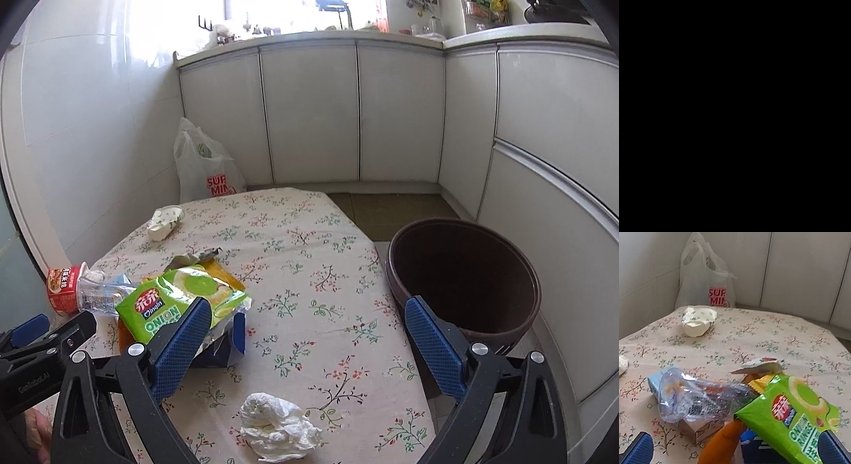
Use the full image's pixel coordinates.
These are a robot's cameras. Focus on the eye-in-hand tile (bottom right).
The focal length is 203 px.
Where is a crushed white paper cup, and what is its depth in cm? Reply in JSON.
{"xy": [696, 321], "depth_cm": 43.0}
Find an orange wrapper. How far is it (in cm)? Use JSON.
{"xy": [721, 449], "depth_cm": 19.9}
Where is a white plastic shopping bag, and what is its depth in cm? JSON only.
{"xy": [706, 281], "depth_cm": 81.4}
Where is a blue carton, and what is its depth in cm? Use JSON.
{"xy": [759, 455], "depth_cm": 20.1}
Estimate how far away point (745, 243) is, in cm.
84.1
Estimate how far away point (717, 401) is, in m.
0.20
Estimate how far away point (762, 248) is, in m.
0.84
